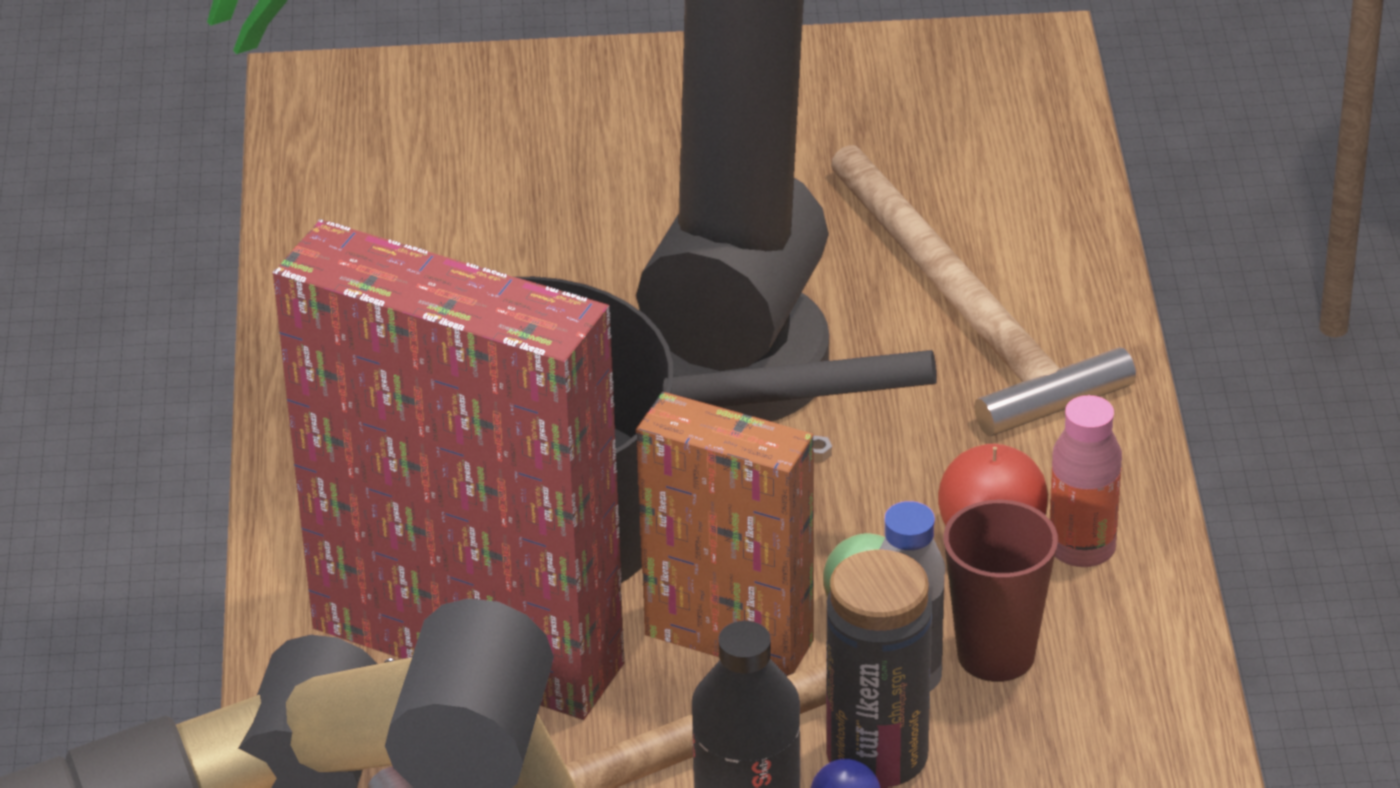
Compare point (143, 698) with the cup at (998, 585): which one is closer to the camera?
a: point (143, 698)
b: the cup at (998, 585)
b
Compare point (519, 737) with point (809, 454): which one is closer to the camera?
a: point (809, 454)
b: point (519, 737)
b
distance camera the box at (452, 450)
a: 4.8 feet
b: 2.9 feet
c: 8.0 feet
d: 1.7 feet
c
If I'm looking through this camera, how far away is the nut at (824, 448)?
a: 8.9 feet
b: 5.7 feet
a
